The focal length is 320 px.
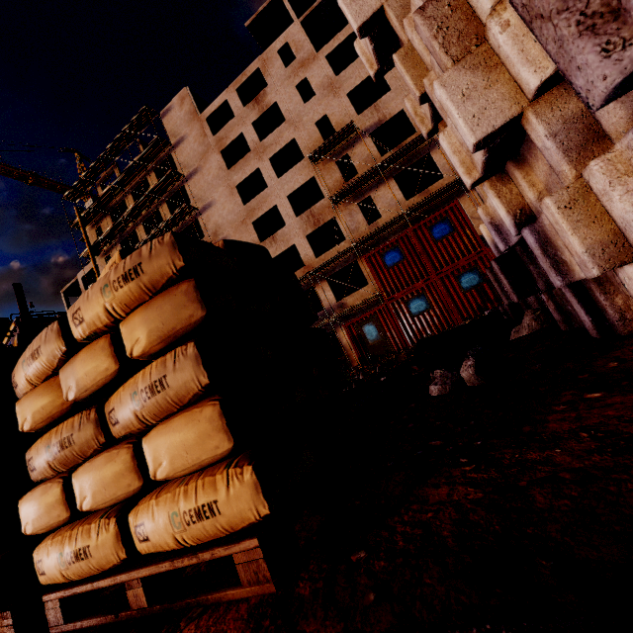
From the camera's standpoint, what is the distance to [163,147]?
106 feet

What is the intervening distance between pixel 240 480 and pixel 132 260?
82cm

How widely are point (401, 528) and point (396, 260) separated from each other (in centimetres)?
1524

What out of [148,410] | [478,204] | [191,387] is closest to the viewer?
[191,387]

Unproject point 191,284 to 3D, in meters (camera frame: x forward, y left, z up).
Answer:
(1.03, 0.41, 0.11)

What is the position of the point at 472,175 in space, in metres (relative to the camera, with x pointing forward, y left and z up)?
(1.86, -0.91, 0.83)

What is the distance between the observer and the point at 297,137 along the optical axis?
87.1ft

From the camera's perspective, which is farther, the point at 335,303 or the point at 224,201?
the point at 224,201

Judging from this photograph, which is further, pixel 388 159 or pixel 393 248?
pixel 388 159

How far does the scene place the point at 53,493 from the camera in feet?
3.96

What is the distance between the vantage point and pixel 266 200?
1093 inches

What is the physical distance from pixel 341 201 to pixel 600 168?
82.1 feet

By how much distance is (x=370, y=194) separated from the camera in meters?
24.0

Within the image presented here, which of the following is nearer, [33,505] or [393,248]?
[33,505]

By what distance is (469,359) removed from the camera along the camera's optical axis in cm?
203

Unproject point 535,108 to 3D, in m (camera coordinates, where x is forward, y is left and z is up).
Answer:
(1.33, -0.92, 0.88)

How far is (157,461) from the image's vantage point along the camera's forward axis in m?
0.98

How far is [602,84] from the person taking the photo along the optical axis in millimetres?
677

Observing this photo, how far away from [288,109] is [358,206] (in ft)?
36.0

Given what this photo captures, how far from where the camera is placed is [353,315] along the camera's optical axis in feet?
80.2

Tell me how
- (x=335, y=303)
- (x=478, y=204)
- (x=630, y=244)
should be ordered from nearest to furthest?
(x=630, y=244) < (x=478, y=204) < (x=335, y=303)

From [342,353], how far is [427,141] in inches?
795

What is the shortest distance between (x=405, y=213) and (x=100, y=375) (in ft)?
74.3
